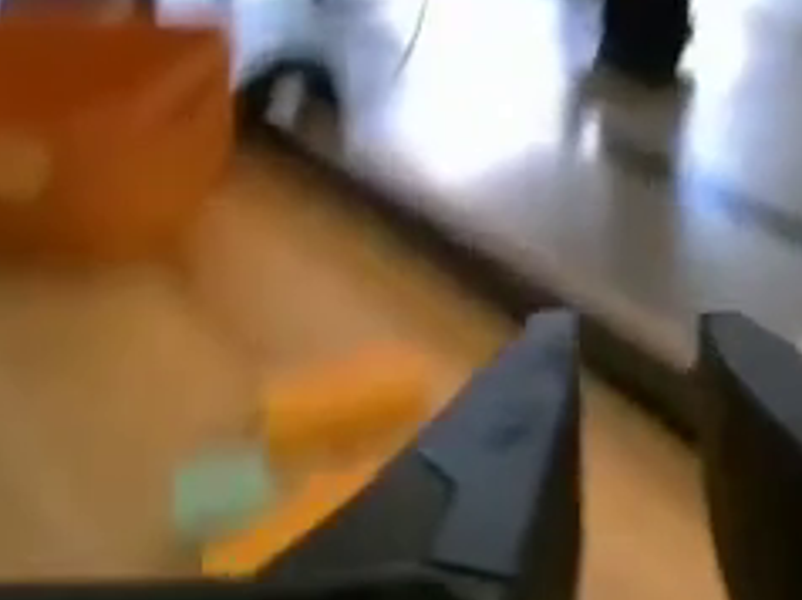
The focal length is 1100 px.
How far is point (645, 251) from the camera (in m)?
2.156
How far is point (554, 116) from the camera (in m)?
2.710
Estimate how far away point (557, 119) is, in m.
2.690
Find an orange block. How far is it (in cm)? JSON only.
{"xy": [348, 402], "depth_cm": 40.1}
